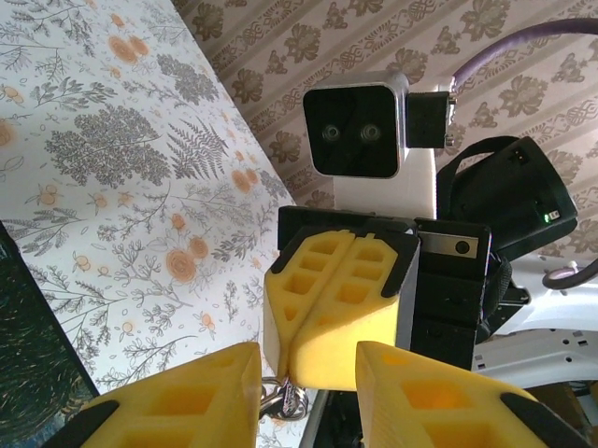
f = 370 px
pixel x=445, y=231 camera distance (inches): 6.4
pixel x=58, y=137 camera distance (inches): 13.5
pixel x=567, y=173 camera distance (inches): 24.3
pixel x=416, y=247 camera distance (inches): 5.4
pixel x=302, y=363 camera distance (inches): 4.1
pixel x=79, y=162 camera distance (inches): 13.8
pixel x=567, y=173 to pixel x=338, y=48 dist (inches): 17.8
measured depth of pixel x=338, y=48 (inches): 25.6
